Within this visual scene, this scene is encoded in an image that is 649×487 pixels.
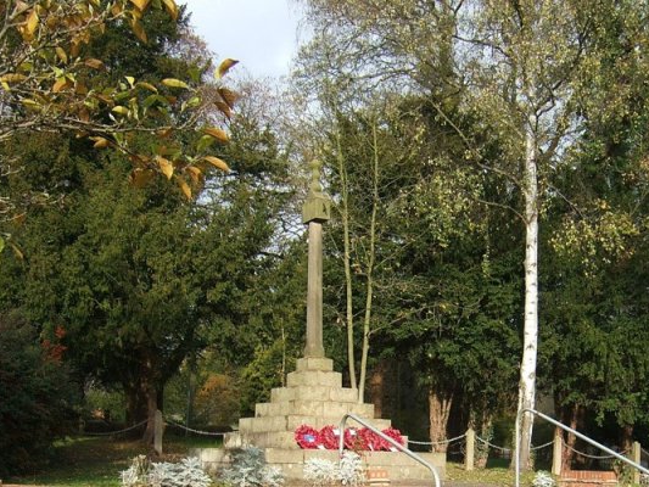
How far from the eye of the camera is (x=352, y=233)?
2484 cm

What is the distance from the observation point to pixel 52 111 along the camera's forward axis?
207 inches

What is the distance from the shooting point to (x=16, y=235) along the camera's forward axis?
24.2 metres

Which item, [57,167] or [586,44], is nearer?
[586,44]

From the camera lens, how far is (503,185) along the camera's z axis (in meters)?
24.2

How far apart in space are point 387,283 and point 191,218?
7247 mm

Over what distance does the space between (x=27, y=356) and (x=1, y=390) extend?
3.28 ft

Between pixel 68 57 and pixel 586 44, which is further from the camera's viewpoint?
pixel 586 44

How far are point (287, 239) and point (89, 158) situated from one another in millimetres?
7210

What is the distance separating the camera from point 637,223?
78.1ft

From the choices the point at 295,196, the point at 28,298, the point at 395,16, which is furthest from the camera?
the point at 295,196

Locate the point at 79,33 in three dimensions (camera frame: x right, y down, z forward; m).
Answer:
(-1.45, -1.25, 5.12)

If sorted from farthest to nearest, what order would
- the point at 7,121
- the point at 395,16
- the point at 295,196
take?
the point at 295,196 > the point at 395,16 > the point at 7,121

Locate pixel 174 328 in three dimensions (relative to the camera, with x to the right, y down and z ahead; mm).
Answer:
(-4667, 2637, 26855)

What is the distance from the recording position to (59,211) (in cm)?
2609

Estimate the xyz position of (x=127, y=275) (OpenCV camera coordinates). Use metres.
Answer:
(-5.95, 0.97, 25.99)

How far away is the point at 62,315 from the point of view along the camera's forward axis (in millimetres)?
25020

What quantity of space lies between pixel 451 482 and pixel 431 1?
36.9ft

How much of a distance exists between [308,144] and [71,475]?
1185cm

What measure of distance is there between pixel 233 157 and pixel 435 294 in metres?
8.69

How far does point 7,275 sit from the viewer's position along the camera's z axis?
25007mm

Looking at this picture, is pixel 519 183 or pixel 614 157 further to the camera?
pixel 614 157

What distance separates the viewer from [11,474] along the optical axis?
1814cm
